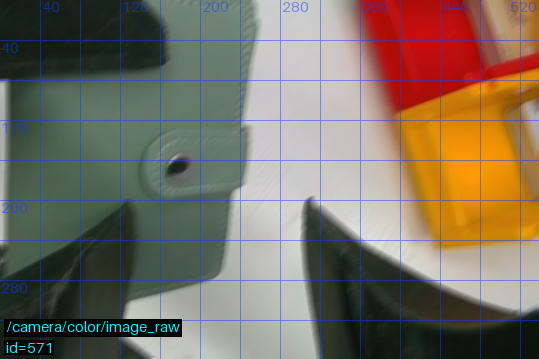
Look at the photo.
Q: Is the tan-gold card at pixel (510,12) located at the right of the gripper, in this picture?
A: yes
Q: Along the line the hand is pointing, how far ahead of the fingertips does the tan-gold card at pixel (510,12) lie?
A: 296 mm
